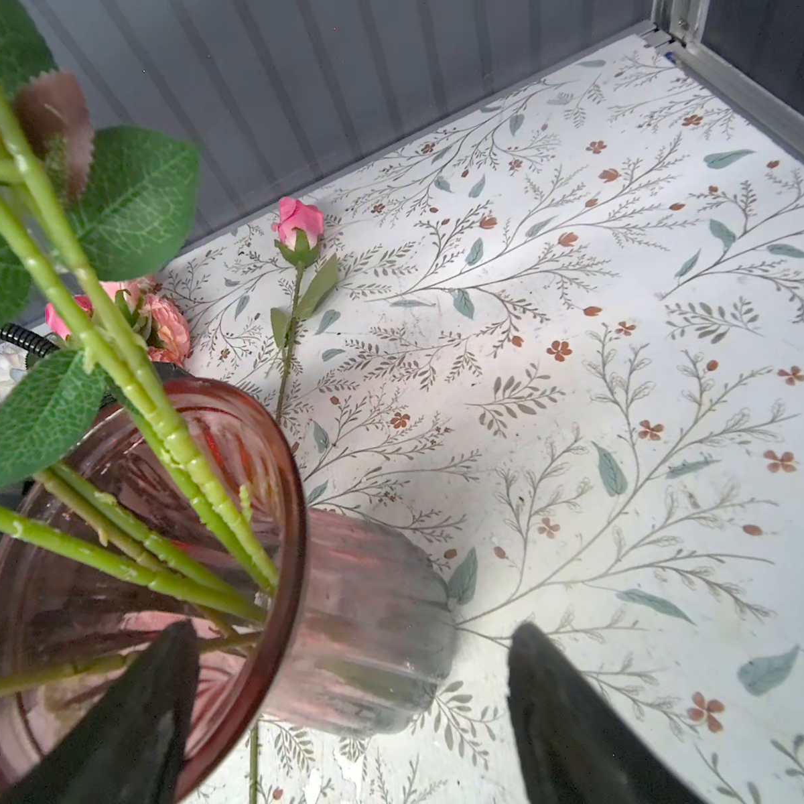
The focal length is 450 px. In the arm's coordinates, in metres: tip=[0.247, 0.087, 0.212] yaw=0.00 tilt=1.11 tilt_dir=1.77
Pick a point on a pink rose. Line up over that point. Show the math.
Pink rose: at (160, 308)
Where the gripper would land: (483, 693)
Offset right in the picture ≈ -0.262 m
Offset up in the picture ≈ 0.315 m
Picture right, in the arm's axes = (cos(yaw), sin(yaw)) = (cos(0.00), sin(0.00)) = (1.000, 0.000)
Picture up, in the arm's axes = (-sin(yaw), cos(yaw)) = (0.000, 1.000)
Move = offset right * picture right + offset up * picture up = -0.262 * (1.000, 0.000) + 0.315 * (0.000, 1.000) = (-0.262, 0.315) m
New position = tip + move = (0.247, 0.087) + (-0.262, 0.315) = (-0.015, 0.402) m
Distance to move = sqrt((-0.262)^2 + 0.315^2) = 0.410 m
Lined up to begin with (within 0.02 m)? 0.410 >= 0.02, so no
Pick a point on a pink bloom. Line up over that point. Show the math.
Pink bloom: at (299, 216)
Where the gripper would land: (483, 693)
Offset right in the picture ≈ -0.109 m
Offset up in the picture ≈ 0.377 m
Picture right, in the arm's axes = (cos(yaw), sin(yaw)) = (cos(0.00), sin(0.00)) = (1.000, 0.000)
Picture up, in the arm's axes = (-sin(yaw), cos(yaw)) = (0.000, 1.000)
Move = offset right * picture right + offset up * picture up = -0.109 * (1.000, 0.000) + 0.377 * (0.000, 1.000) = (-0.109, 0.377) m
New position = tip + move = (0.247, 0.087) + (-0.109, 0.377) = (0.138, 0.464) m
Distance to move = sqrt((-0.109)^2 + 0.377^2) = 0.392 m
Lined up to begin with (within 0.02 m)? 0.392 >= 0.02, so no
